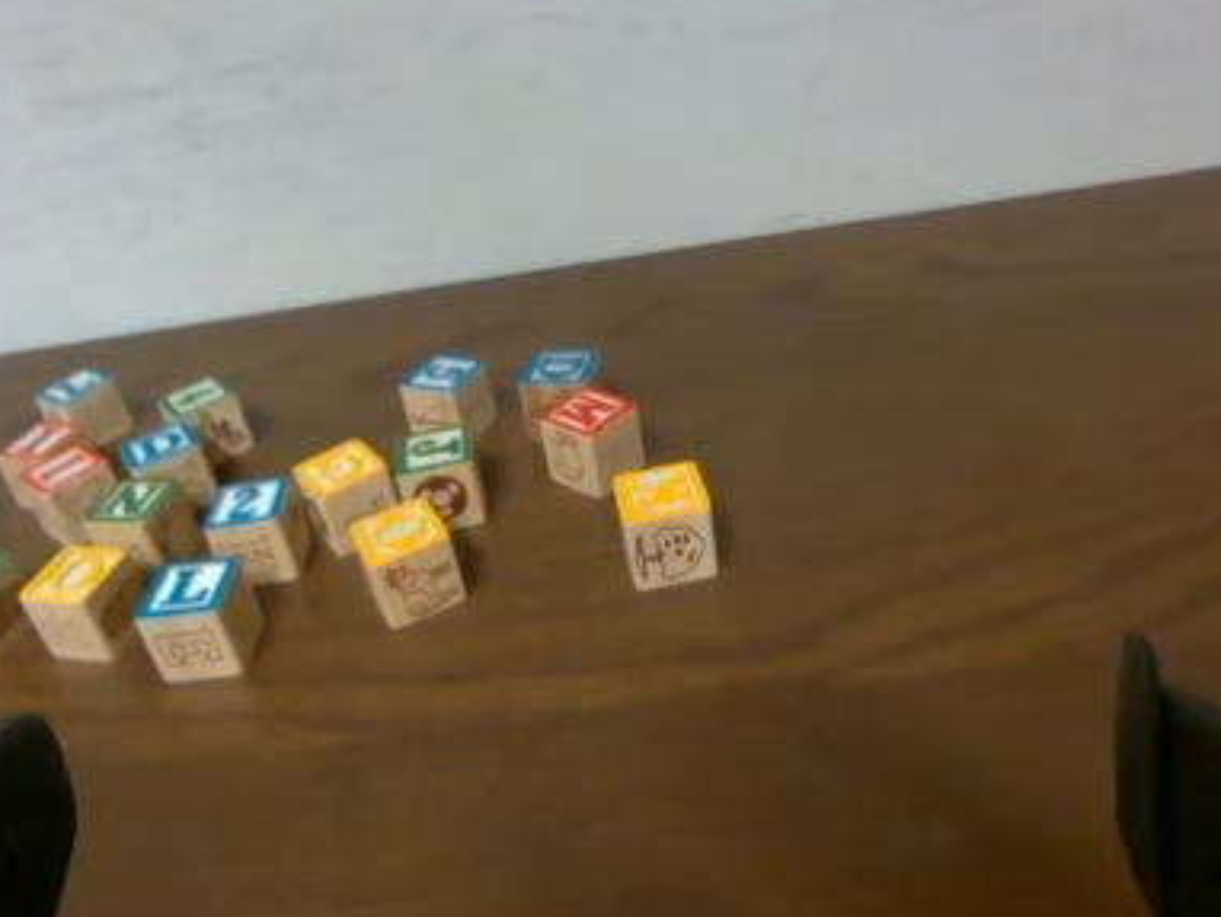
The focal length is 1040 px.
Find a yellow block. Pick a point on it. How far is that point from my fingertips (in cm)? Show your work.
Where the fingertips would meet: pixel (569, 801), depth ~ 9.5 cm
Yellow block: pixel (663, 493), depth ~ 35.7 cm
Forward = object depth - fingertip depth = 35.7 - 9.5 = 26.2 cm
Right of the fingertips ~ 3.2 cm
Down from the fingertips ~ -1.0 cm
Distance = sqrt(forward**2 + right**2 + down**2) = sqrt(26.2**2 + 3.2**2 + (-1.0)**2) = 26.4 cm
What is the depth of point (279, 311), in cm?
63.7
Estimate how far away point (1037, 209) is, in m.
0.59
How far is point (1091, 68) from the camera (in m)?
0.57
